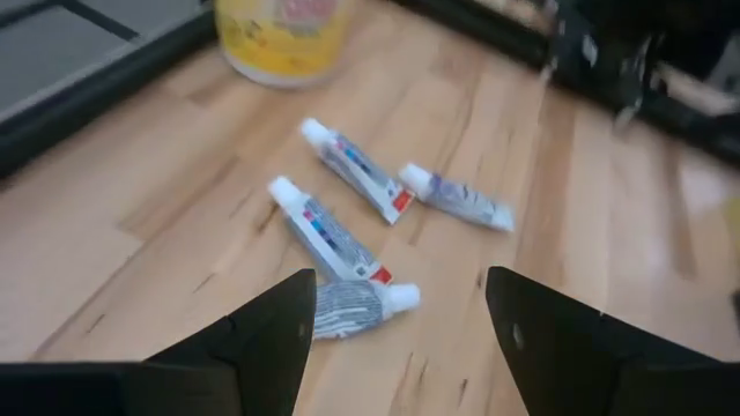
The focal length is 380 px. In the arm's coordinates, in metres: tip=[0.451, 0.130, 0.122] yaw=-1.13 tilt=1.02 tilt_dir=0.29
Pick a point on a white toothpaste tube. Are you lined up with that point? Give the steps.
White toothpaste tube: pixel (448, 195)
Going straight down, the gripper lands at: (336, 381)
Error right in the picture: about 0.077 m
Error up in the picture: about 0.136 m
Picture right, in the arm's axes = (cos(yaw), sin(yaw)) = (cos(-1.13), sin(-1.13)) = (0.427, -0.904)
Picture up, in the arm's axes = (-sin(yaw), cos(yaw)) = (0.904, 0.427)
Move = error right * picture right + error up * picture up = 0.077 * (0.427, -0.904) + 0.136 * (0.904, 0.427) = (0.156, -0.012) m
New position = tip + move = (0.451, 0.130) + (0.156, -0.012) = (0.607, 0.118) m
Distance to move = sqrt(0.156^2 + (-0.012)^2) = 0.156 m
Lined up (within 0.02 m)? 0.156 >= 0.02, so no
